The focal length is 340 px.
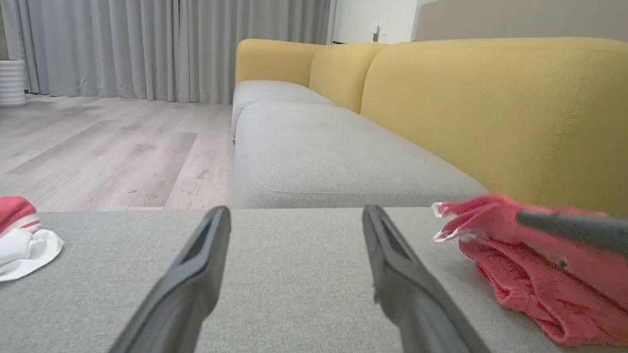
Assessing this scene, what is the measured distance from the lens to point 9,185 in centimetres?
127.8

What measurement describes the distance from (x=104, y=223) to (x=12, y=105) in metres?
3.17

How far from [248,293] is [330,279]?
0.253 ft

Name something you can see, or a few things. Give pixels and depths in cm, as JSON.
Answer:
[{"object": "sofa", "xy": [516, 113], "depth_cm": 79.0}]

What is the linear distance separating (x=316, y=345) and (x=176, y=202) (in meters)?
1.21

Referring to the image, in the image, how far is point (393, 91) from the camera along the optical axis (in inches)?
55.32

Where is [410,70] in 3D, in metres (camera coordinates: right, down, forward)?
(0.355, -0.387, 1.277)

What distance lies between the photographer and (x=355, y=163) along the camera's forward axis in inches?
30.16

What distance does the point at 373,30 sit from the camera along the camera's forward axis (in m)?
2.41

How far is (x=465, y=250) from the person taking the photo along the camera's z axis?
34.1 cm

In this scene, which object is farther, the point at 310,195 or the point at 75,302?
the point at 310,195

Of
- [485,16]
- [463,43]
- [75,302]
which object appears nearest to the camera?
[75,302]

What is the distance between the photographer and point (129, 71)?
3.35m

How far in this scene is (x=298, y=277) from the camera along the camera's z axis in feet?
1.01

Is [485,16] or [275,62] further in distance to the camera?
[275,62]

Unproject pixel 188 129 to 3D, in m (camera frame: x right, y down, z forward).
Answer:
(-0.902, -0.336, 2.405)

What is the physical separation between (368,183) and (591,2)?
0.84m

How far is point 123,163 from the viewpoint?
164.1 cm
